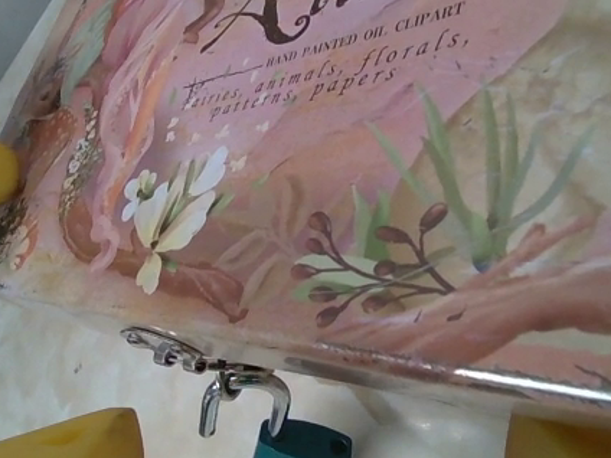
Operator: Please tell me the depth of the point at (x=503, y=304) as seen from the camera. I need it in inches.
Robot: 2.7 in
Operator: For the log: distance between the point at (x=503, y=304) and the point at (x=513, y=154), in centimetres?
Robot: 2.1 cm
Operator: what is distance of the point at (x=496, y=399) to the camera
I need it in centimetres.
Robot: 6.9 cm
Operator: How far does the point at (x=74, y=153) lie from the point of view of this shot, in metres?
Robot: 0.163 m
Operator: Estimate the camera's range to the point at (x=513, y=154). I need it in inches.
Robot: 2.9 in
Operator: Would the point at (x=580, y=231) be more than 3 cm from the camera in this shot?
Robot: yes
